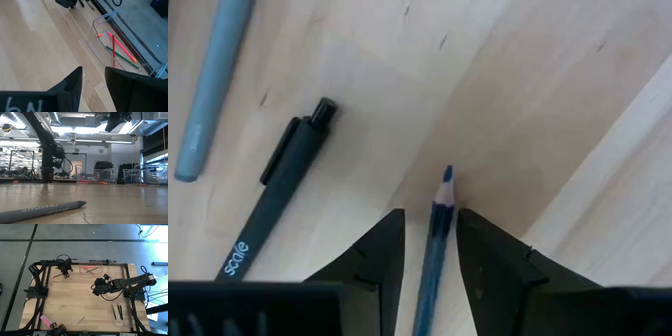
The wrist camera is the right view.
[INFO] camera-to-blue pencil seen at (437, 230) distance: 11 cm
